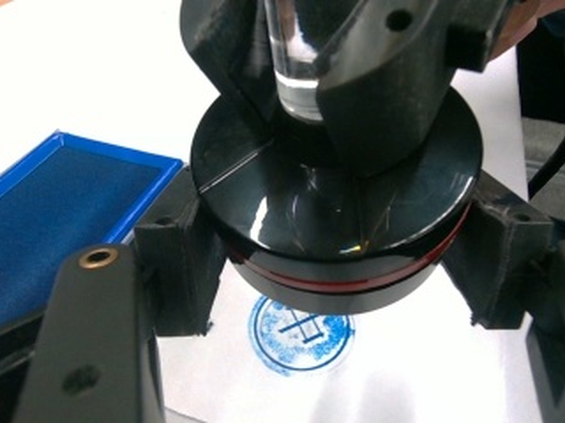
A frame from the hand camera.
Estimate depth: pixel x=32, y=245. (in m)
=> Maybe 0.178 metres.
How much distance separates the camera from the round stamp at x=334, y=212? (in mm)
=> 78 millimetres, roughly.
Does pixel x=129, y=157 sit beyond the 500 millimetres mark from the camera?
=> No
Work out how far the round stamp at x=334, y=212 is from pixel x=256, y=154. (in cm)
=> The distance is about 2.2 centimetres.
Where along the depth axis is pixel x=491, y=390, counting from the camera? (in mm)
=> Estimated at 138 millimetres.
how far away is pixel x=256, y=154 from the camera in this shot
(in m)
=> That's 0.085 metres.
